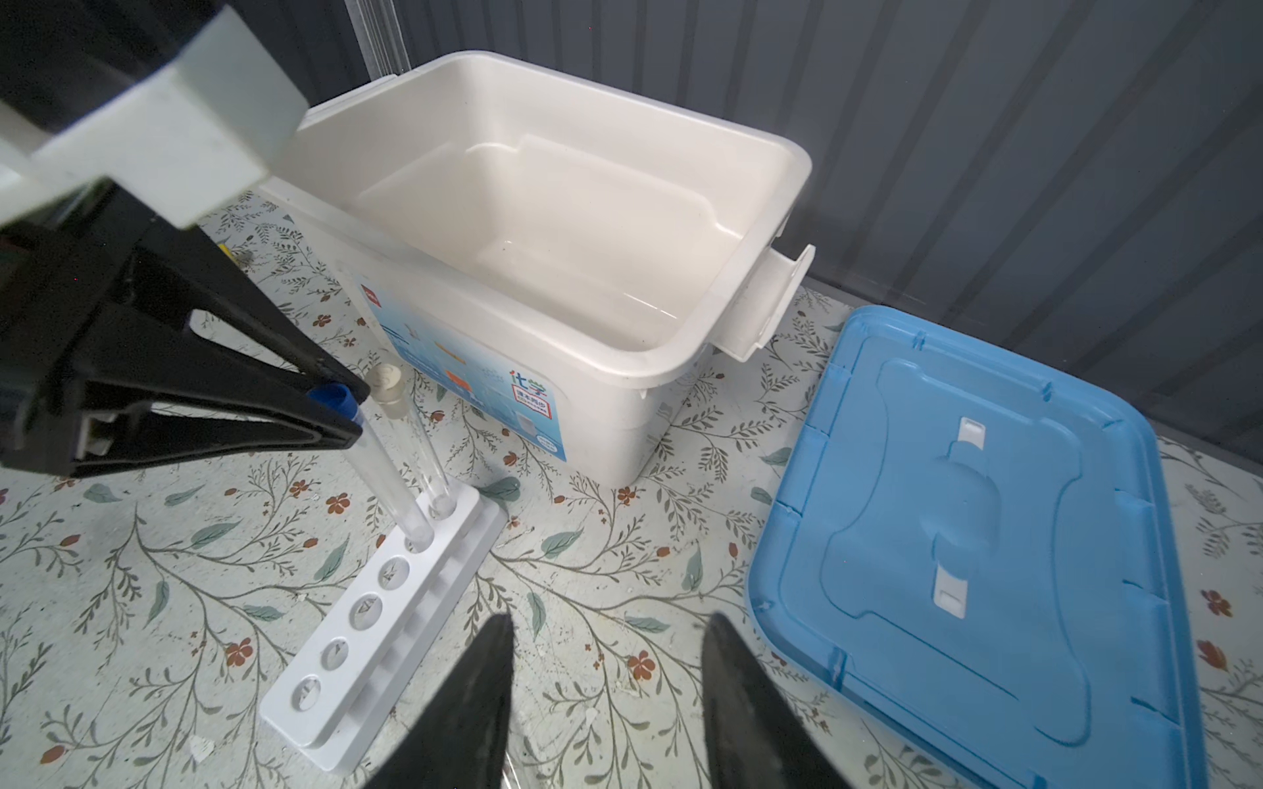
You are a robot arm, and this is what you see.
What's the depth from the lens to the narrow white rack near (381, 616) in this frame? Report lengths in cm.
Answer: It's about 24.4 cm away.
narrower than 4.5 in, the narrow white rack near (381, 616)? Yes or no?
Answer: Yes
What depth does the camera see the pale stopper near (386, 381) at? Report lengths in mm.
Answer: Roughly 193 mm.
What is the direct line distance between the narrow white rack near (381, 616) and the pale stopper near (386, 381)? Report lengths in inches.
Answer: It's about 5.3 in.
